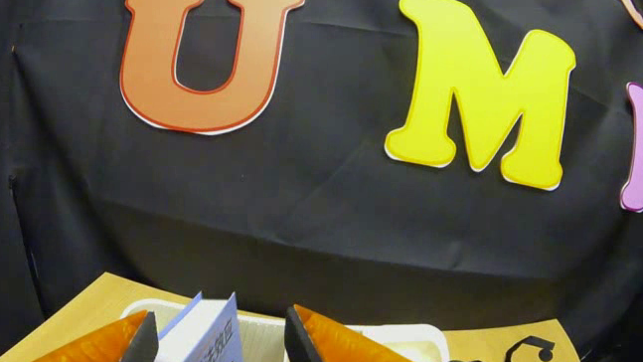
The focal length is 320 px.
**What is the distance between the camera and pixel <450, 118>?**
44.0 cm

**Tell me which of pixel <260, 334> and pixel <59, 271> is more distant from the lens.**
pixel <59, 271>

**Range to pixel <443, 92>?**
42.9 cm

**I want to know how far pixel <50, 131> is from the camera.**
40.3 cm

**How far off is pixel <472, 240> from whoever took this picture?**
47.8 cm

